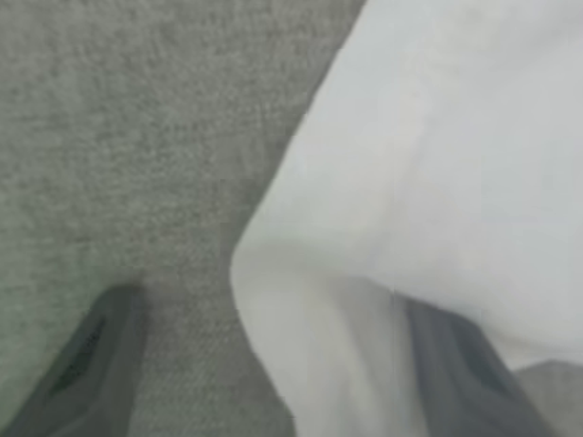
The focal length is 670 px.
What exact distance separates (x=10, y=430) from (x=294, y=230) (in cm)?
4.5

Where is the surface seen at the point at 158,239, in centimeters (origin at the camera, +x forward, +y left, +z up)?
(9.3, 1.9, -0.3)

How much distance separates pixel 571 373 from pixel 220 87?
2.93 inches

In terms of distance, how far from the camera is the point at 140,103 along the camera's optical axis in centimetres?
9.2

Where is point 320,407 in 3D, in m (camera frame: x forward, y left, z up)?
(0.099, -0.004, -0.028)

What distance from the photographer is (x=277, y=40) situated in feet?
0.311

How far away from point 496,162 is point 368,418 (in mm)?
43

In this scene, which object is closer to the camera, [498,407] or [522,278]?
[498,407]

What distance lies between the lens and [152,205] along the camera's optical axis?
0.305 feet

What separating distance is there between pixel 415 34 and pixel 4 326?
0.233ft

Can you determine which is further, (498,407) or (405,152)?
(405,152)

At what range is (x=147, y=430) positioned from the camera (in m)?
0.096

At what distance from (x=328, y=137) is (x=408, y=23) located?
0.020 meters

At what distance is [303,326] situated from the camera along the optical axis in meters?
0.098

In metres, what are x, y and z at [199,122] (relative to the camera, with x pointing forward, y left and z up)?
(0.093, 0.013, 0.013)

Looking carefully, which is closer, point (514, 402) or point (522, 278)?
point (514, 402)

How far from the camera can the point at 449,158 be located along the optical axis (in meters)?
0.100

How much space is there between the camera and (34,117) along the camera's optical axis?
0.090m

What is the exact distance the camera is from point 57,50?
0.294 ft

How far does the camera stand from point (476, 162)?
0.328ft
